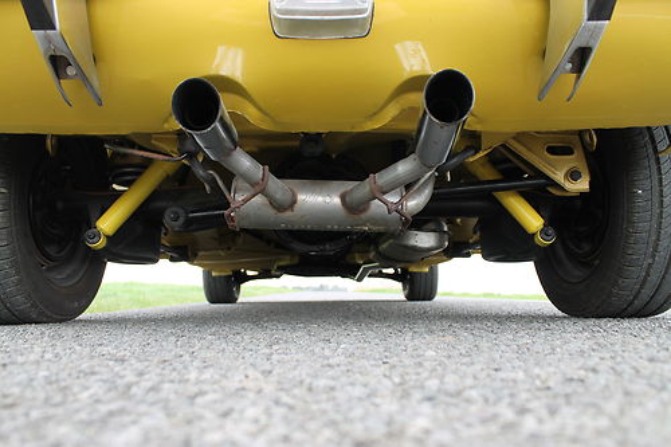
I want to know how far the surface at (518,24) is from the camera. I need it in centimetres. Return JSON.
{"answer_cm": 142.4}
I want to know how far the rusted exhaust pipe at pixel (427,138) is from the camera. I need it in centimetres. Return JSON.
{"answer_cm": 140.2}
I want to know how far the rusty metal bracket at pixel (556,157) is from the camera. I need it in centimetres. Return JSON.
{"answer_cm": 172.1}
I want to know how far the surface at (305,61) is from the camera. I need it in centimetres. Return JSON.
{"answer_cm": 142.8}
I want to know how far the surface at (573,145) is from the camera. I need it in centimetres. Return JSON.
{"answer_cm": 174.5}
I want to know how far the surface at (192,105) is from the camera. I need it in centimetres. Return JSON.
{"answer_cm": 138.6}
